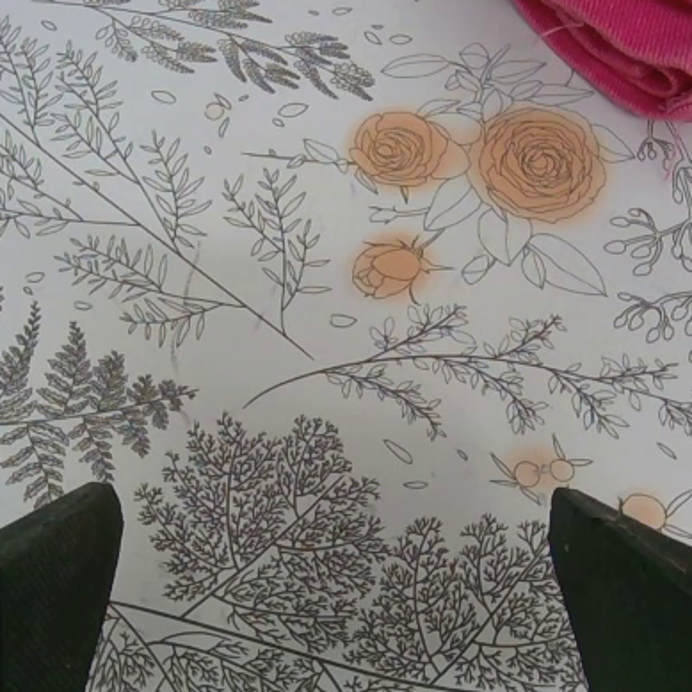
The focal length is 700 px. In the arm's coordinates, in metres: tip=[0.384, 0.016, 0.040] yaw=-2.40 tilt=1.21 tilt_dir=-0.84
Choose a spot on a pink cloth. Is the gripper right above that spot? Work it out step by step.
Pink cloth: pixel (675, 50)
Where the gripper would land: (330, 523)
Gap right in the picture ≈ 0.089 m
Gap up in the picture ≈ 0.116 m
Picture right, in the arm's axes = (cos(yaw), sin(yaw)) = (cos(-2.40), sin(-2.40)) = (-0.737, -0.675)
Picture up, in the arm's axes = (-sin(yaw), cos(yaw)) = (0.675, -0.737)
Move = gap right × picture right + gap up × picture up = 0.089 × (-0.737, -0.675) + 0.116 × (0.675, -0.737) = (0.013, -0.146) m
New position = tip + move = (0.384, 0.016) + (0.013, -0.146) = (0.397, -0.130) m
Length of the move = √(0.013² + (-0.146)²) = 0.147 m
Lined up (within 0.02 m)? 0.147 ≥ 0.02, so no
